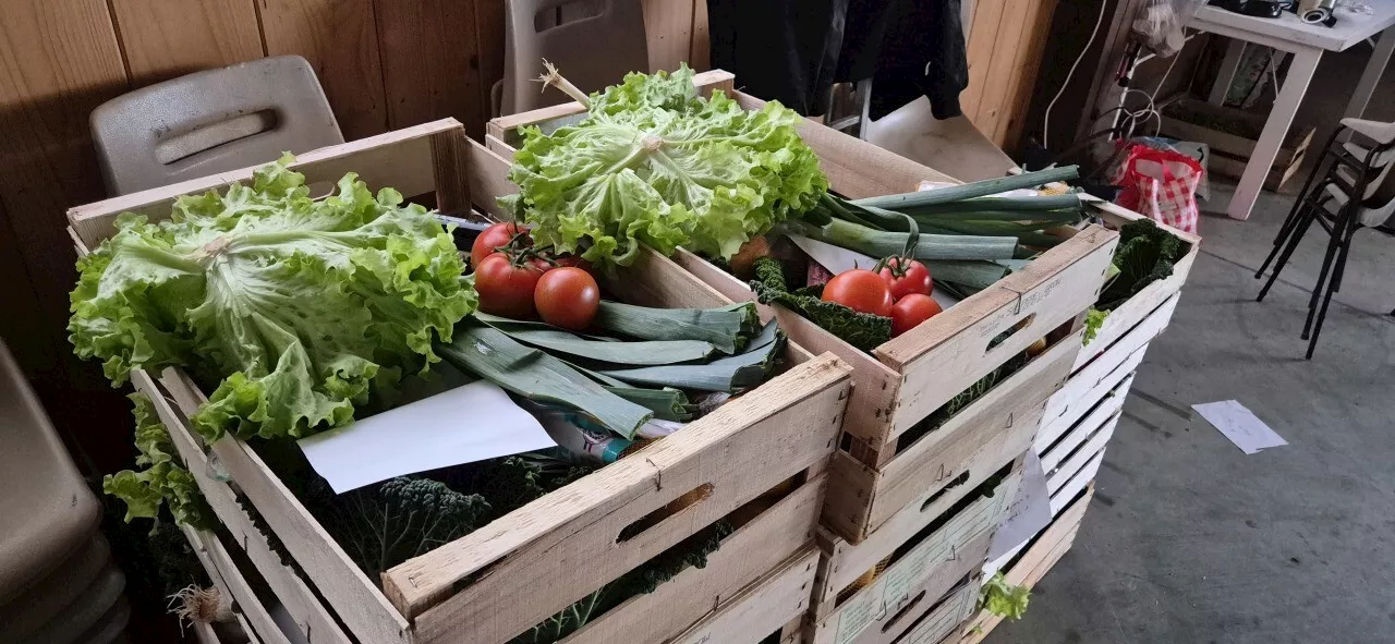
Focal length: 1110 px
In reality, between the wooden crate slat located at (317,166) and the green vegetable located at (273,300), the bigger object is the wooden crate slat.
From the lens, the wooden crate slat located at (317,166) is about 97cm away.
The estimated depth of the red checkered bag located at (1160,185) from the camera is 217cm.
